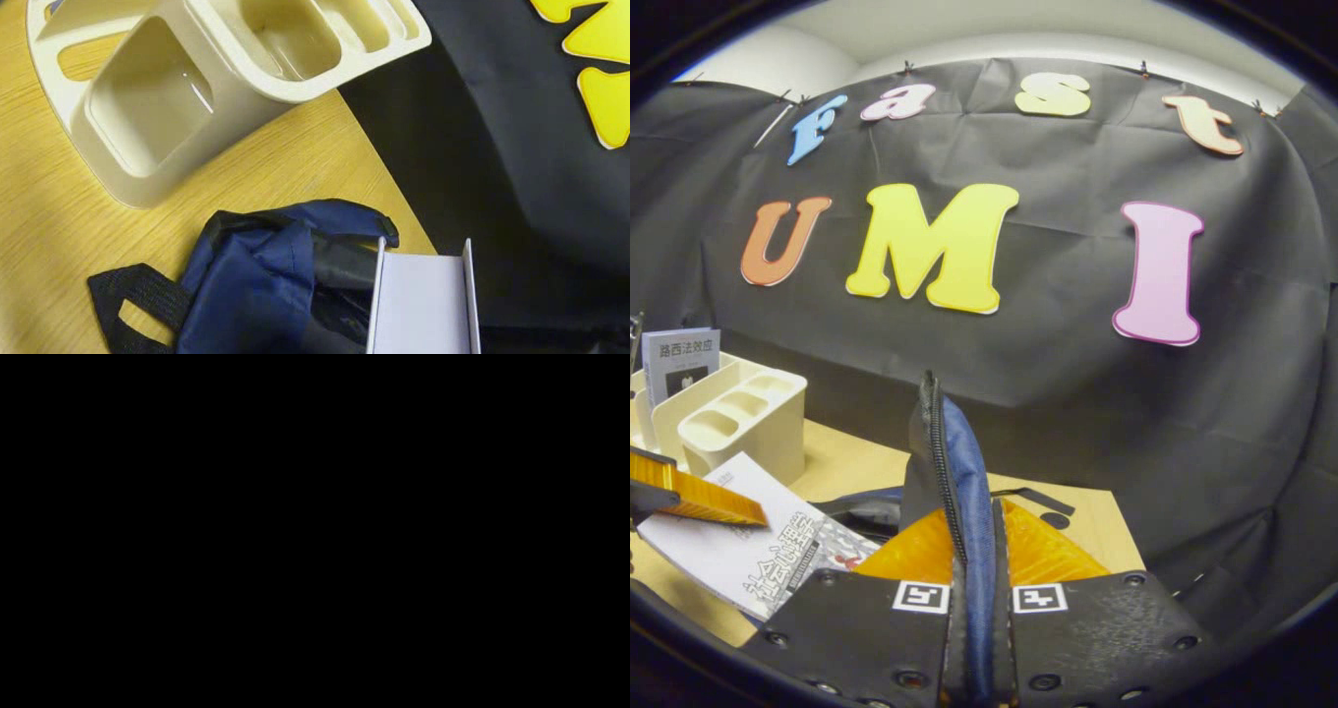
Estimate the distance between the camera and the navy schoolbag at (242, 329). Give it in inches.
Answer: ~7.5 inches
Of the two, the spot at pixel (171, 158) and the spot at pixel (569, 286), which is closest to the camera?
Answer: the spot at pixel (171, 158)
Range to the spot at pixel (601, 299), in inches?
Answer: ~16.2 inches
